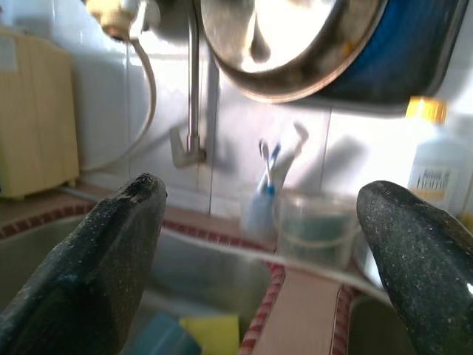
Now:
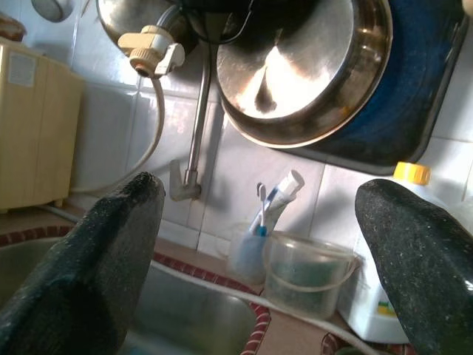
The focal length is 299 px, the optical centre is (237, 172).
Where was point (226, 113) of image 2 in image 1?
[220, 70]
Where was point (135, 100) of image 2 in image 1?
[126, 67]
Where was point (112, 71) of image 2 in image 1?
[98, 39]
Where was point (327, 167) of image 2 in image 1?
[333, 114]
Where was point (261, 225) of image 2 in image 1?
[269, 185]
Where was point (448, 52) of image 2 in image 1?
out of view
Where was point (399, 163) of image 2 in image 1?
[411, 100]
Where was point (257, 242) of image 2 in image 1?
[266, 201]
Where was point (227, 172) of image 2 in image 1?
[229, 132]
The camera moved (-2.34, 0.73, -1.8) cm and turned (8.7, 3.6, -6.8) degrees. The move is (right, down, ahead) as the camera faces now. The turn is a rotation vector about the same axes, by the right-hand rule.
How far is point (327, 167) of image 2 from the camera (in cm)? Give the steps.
In image 1: (333, 114)
Lens distortion: small
With the camera's turn undone = (333, 114) rotated by (-8.7, -3.6, 6.8) degrees = (315, 171)
Shift in x = 315 - 327 = -12 px
Pixels from centre = 315 - 237 = 78 px
Depth = (focal length · move right - pixels from centre · move ahead) / shift = (299 · (-2.34) - 78 · (-1.8)) / (-12) = (-699.66 - (-140.4)) / (-12) = -559.26 / (-12) = 46.6 cm
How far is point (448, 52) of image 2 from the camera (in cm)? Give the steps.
In image 1: out of view, so can't triangulate
Depth by eye ≈ 37.3 cm
